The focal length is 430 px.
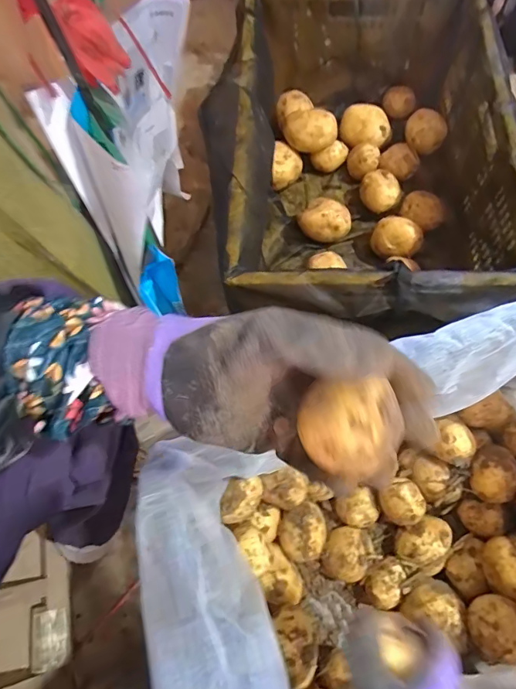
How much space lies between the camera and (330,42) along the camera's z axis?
794 millimetres

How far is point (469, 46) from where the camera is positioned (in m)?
0.694

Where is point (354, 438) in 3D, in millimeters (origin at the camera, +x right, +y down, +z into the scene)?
(46, 45, 203)

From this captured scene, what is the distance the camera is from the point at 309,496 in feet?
1.892

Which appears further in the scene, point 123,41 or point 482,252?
point 482,252

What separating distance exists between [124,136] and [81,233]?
238 millimetres

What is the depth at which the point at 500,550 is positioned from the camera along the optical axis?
0.505 m

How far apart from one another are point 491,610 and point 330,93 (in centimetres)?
92.0

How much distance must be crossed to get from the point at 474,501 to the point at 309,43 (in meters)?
0.837

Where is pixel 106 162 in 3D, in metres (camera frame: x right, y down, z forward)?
(-0.141, -0.172, 0.408)

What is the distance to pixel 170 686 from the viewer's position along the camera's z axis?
12.15 inches

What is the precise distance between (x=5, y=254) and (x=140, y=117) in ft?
1.150

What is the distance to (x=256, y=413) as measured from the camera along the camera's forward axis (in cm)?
24.0

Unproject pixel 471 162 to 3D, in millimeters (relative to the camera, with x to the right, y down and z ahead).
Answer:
(351, -299, 687)

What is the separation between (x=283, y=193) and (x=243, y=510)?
1.862ft

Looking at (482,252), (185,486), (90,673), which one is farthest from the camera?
(482,252)

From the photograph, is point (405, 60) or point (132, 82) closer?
point (132, 82)

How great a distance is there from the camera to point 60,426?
0.248 metres

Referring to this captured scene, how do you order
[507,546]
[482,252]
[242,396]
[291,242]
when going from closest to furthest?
[242,396], [507,546], [482,252], [291,242]

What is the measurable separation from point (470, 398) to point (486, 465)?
0.137 m

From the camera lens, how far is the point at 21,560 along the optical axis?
2.018ft

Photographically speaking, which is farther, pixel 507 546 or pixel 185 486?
pixel 507 546

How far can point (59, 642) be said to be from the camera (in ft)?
1.842
